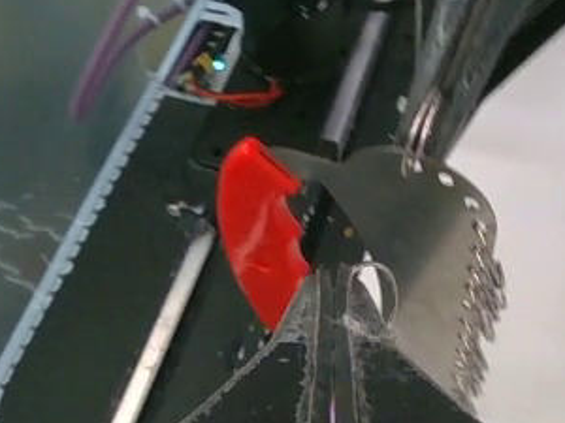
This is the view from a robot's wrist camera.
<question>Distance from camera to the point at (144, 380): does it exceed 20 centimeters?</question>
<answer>Yes</answer>
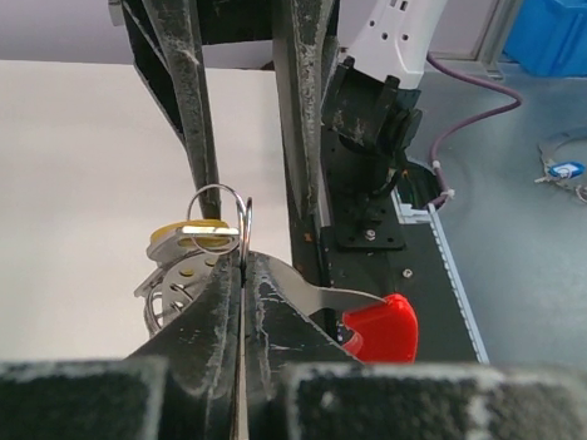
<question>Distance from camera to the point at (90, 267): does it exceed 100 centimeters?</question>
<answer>No</answer>
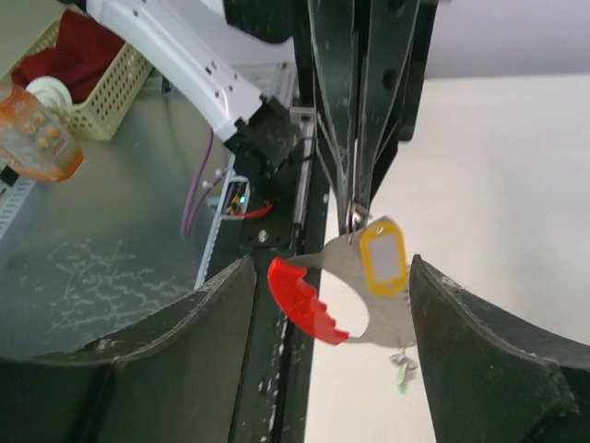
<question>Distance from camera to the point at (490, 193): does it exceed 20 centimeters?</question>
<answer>Yes</answer>
